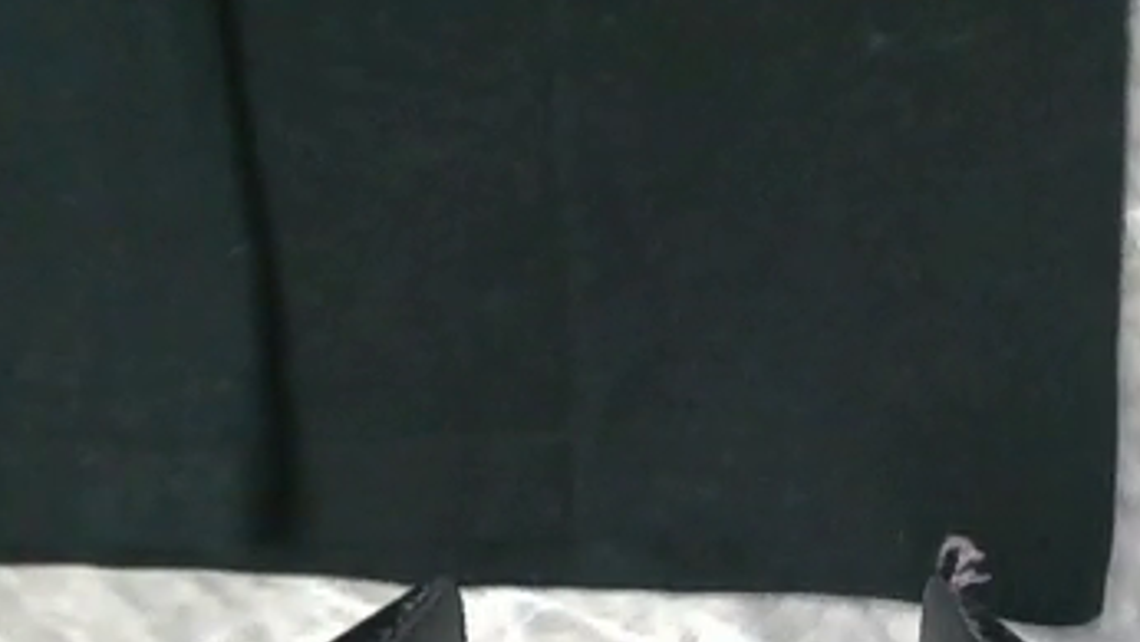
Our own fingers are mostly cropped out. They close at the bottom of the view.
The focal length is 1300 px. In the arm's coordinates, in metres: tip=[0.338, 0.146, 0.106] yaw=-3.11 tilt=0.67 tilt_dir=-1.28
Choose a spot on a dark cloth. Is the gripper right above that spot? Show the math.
Dark cloth: pixel (476, 126)
Going straight down, the gripper lands at: (808, 442)
Offset right in the image ≈ -0.062 m
Offset up in the image ≈ 0.057 m
Image right, in the arm's axes = (cos(yaw), sin(yaw)) = (cos(-3.11), sin(-3.11)) = (-1.000, -0.032)
Image up, in the arm's axes = (-sin(yaw), cos(yaw)) = (0.032, -1.000)
Move = offset right * image right + offset up * image up = -0.062 * (-1.000, -0.032) + 0.057 * (0.032, -1.000) = (0.064, -0.055) m
Target = tip + move = (0.338, 0.146) + (0.064, -0.055) = (0.402, 0.091) m
Distance to move = sqrt(0.064^2 + (-0.055)^2) = 0.084 m
Lined up (within 0.02 m)? 0.084 >= 0.02, so no
